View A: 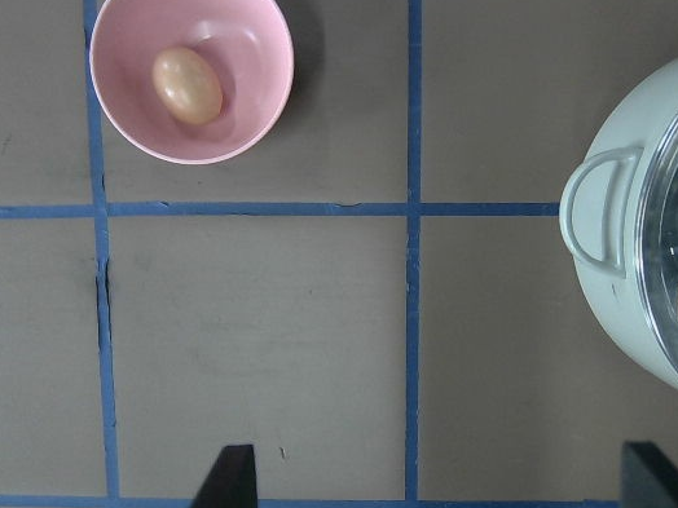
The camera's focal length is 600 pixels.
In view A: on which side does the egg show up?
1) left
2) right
1
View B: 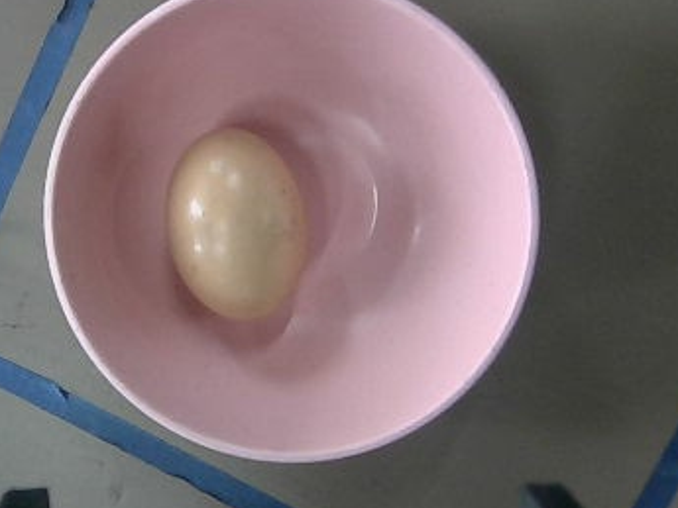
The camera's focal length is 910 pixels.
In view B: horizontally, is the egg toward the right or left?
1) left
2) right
1
